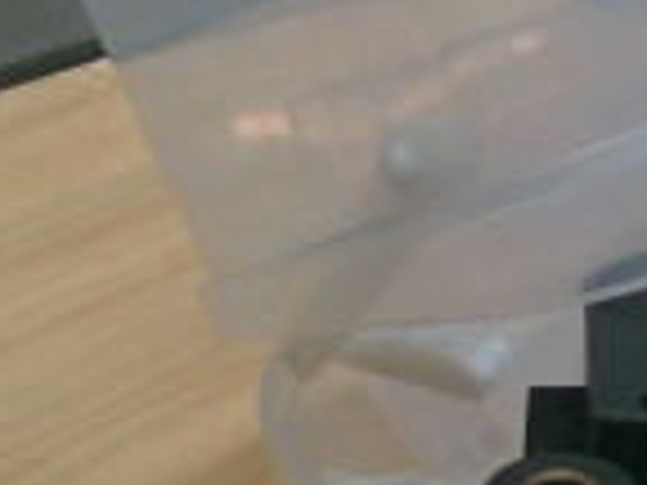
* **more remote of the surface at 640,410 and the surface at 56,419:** the surface at 56,419
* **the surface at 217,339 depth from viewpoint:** 37.3 centimeters
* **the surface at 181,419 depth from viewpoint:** 34.7 centimeters
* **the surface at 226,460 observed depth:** 33.5 centimeters
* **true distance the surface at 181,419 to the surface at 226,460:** 2.3 centimeters
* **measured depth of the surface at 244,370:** 36.2 centimeters
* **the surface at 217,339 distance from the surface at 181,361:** 1.5 centimeters
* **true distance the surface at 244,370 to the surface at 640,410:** 28.9 centimeters
